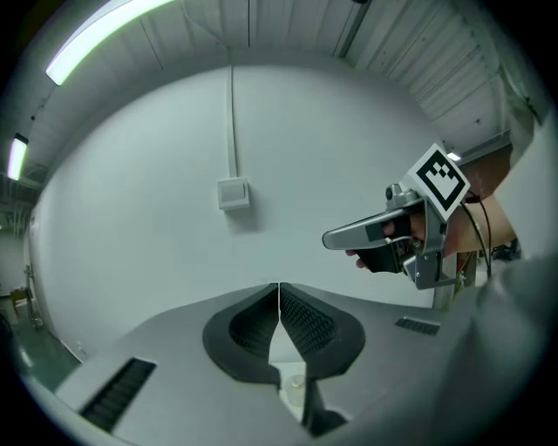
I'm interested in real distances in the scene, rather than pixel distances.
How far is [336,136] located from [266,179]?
35.3 cm

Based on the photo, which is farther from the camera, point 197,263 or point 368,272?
point 368,272

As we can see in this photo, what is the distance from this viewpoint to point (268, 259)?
0.386 m

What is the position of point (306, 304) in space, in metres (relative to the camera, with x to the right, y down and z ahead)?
(0.017, 0.052, 0.073)

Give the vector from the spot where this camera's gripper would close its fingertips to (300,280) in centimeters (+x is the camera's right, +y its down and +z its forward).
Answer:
(5.9, 13.1, 27.7)

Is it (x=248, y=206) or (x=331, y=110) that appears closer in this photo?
(x=248, y=206)

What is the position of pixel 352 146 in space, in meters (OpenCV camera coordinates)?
(0.306, -0.312, 0.460)

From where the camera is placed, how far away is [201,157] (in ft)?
1.305

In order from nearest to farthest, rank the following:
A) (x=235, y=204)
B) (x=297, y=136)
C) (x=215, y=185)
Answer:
(x=235, y=204) < (x=215, y=185) < (x=297, y=136)

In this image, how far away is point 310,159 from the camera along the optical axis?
1.420 feet

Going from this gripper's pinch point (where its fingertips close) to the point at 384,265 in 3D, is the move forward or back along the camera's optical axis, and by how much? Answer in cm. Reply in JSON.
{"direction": "forward", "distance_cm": 4.0}

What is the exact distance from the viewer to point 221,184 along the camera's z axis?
1.152 feet

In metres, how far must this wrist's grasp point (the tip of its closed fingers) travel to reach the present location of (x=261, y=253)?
0.285

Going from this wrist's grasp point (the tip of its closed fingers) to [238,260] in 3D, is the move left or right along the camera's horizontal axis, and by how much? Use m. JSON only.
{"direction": "left", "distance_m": 0.129}

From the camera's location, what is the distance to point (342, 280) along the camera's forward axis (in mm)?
399

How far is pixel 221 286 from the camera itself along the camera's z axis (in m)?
0.363

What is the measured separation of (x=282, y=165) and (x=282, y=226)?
0.671 feet

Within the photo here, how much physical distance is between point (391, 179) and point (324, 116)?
1.335 feet

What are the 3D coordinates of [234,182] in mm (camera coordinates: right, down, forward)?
(-127, -113, 356)

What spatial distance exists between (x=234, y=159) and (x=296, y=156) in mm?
212

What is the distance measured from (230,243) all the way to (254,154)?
0.997 ft

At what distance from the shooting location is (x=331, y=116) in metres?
0.470

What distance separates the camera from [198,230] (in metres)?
0.374

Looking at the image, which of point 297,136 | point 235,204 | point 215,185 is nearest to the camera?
point 235,204

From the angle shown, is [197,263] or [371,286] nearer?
[197,263]

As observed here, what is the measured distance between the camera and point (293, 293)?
92mm

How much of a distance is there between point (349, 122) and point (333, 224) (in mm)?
492
